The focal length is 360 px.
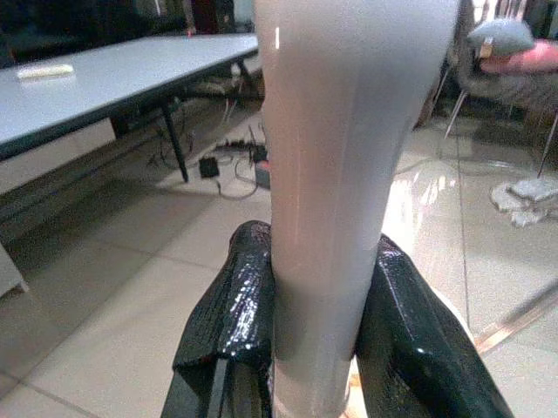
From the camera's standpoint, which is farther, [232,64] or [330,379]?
[232,64]

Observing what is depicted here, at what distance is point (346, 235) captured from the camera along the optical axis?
0.06 metres

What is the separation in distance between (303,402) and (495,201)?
148.8cm

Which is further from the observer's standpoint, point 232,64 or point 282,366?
point 232,64

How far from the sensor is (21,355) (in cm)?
92.6

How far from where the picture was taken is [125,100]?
2.085ft

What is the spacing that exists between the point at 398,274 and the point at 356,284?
1.0 cm

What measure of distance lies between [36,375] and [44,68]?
761mm

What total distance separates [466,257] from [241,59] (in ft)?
2.94

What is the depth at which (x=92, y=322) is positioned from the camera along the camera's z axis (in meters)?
0.99

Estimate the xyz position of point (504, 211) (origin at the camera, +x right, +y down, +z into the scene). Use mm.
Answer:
(813, 8, 1291)

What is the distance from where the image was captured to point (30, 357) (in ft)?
3.02

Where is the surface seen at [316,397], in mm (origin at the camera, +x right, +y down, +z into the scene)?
(9, 48, 89)

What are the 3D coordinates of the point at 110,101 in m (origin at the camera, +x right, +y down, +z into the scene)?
(-0.296, -0.186, 0.611)

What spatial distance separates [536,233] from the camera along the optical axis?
117.4 centimetres

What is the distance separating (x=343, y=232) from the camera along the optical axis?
60mm

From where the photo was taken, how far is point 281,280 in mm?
70

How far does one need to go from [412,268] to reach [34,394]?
3.502ft

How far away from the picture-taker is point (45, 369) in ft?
2.91

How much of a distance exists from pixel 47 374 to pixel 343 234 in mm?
1085
